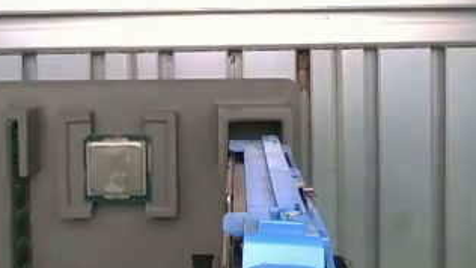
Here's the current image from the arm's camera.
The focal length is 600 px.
Prompt: How wide is the square silver processor chip near (116, 160) from the gripper's point of view? Use inches.
Response: 1.3

Prompt: What's the distance from my viewpoint to the square silver processor chip near (116, 160)? Use inches.
Response: 12.8

